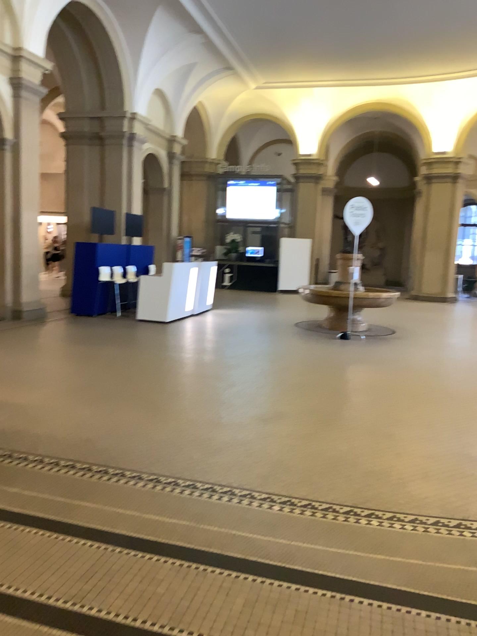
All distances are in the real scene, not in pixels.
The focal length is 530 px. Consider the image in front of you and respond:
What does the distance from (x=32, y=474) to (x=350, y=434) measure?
2.46 meters

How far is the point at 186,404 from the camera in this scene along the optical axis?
16.2 ft

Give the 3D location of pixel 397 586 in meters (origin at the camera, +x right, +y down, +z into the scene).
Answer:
(0.74, 1.27, 2.44)

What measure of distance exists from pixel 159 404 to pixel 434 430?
2457 mm

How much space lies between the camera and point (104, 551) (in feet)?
8.51

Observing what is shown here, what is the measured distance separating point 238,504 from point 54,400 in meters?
2.35

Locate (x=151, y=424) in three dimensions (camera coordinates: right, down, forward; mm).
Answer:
(-716, 947, 4406)

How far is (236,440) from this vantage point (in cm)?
419

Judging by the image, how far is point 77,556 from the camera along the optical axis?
2543 mm

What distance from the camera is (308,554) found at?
266 cm

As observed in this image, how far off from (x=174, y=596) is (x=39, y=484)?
54.0 inches

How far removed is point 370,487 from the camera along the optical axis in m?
3.46

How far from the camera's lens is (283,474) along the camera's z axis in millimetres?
3605

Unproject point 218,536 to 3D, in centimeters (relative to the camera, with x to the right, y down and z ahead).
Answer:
(-10, 118, 278)

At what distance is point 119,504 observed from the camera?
3072mm

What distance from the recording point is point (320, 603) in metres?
2.30
